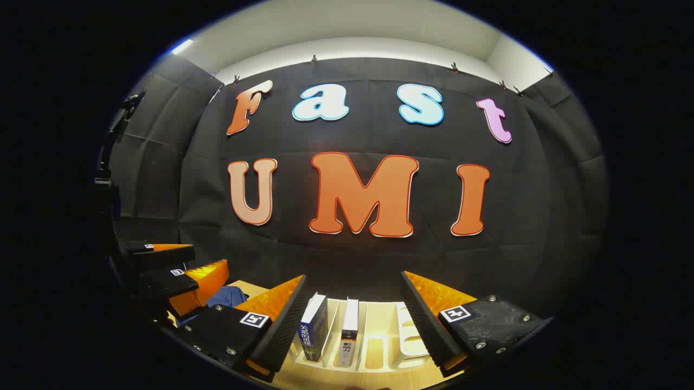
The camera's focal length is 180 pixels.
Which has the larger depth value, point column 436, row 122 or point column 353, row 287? point column 353, row 287
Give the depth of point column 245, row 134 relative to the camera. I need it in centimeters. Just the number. 64.8
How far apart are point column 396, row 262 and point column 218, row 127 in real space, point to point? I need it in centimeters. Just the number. 114.8
